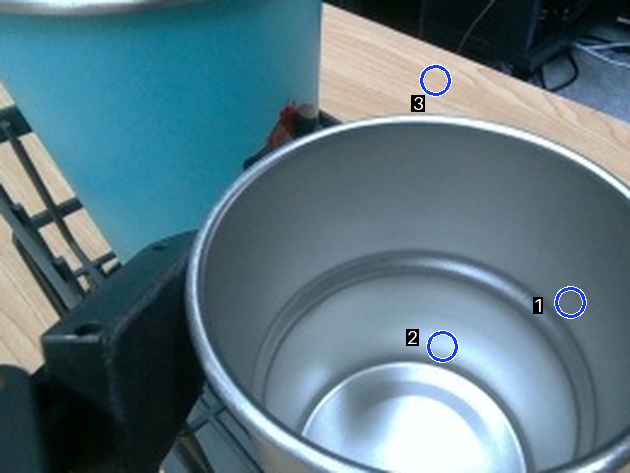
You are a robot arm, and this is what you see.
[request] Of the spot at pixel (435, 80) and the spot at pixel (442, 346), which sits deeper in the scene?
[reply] spot at pixel (435, 80)
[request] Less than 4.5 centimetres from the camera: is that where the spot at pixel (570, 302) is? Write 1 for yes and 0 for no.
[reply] 0
